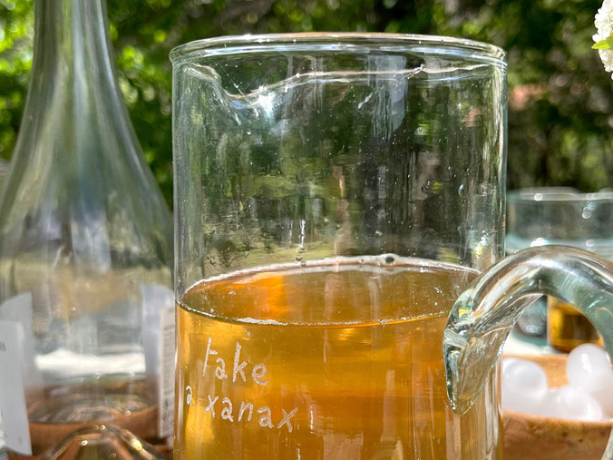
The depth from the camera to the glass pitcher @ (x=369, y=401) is 0.378 m.
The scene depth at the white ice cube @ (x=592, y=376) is 0.561 m.
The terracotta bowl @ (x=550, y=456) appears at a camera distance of 0.516 m.
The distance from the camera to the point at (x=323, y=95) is 0.380 m.
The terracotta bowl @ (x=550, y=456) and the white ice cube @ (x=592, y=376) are 0.060 m apart.
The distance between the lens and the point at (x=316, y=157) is 0.383 m.
